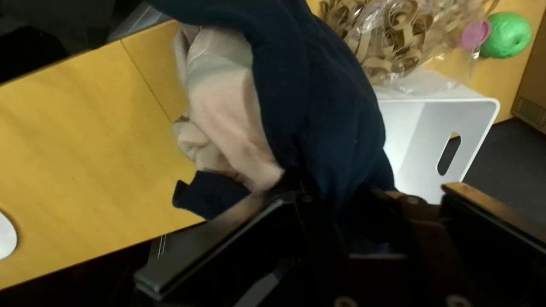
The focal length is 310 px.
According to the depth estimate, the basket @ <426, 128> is 66.8 centimetres from the camera.
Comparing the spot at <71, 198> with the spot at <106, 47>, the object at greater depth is the spot at <71, 198>.
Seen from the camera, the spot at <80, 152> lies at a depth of 62.9 centimetres.
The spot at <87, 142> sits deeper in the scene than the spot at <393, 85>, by 12.0 centimetres.
